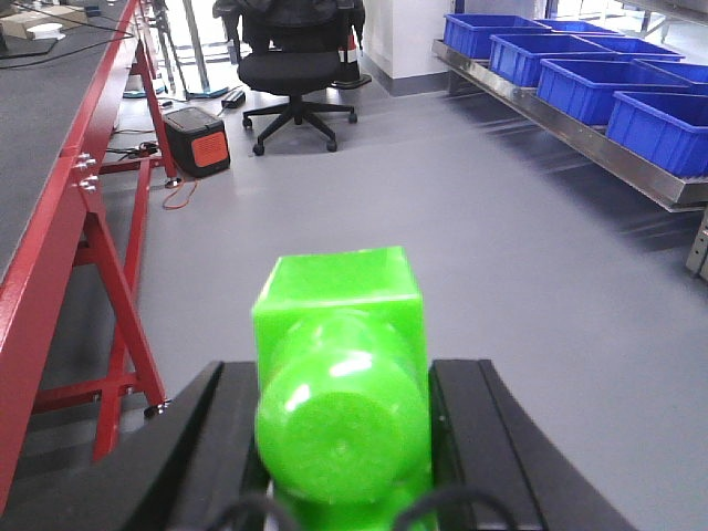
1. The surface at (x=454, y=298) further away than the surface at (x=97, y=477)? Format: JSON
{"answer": true}
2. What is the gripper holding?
A bright green object
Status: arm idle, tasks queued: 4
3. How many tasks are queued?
4 tasks
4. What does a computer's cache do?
It keeps frequently used data close at hand so it can be accessed faster.
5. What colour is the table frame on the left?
Red
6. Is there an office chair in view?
Yes
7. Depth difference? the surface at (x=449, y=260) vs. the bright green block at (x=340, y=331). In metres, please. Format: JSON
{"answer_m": 1.9}
